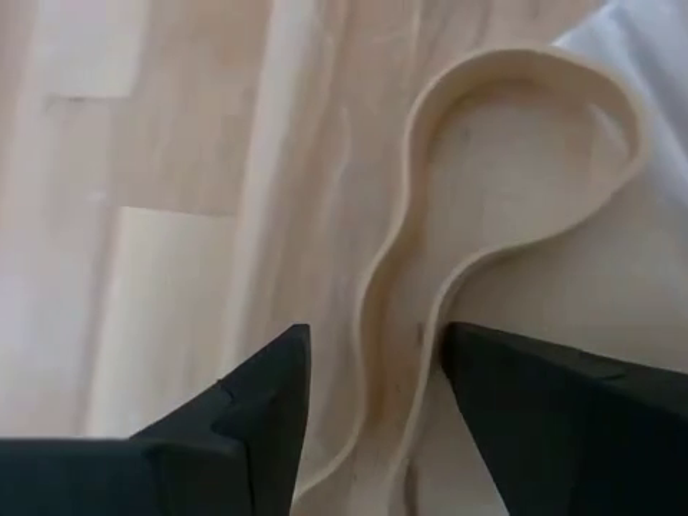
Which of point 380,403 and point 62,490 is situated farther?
point 380,403

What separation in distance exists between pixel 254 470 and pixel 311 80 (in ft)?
0.33

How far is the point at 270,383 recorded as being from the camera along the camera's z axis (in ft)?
0.24

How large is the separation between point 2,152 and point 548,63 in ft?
0.59

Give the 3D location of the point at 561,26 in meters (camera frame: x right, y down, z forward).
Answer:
(0.049, -0.052, 0.105)

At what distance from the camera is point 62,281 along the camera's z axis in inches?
5.95

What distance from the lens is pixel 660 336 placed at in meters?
0.10

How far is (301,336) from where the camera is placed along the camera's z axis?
0.315ft

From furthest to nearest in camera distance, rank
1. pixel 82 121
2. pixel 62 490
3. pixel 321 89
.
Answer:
pixel 82 121, pixel 321 89, pixel 62 490

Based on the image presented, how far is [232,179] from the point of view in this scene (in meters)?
0.13

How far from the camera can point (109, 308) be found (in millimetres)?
143

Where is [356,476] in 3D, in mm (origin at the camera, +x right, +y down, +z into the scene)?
(3, 54, 114)

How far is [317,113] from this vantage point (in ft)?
0.41

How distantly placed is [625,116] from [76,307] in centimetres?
16.1

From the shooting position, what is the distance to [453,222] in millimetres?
110

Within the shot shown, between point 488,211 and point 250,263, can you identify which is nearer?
point 488,211

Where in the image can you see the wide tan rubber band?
[508,228]

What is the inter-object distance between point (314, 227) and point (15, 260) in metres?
0.11
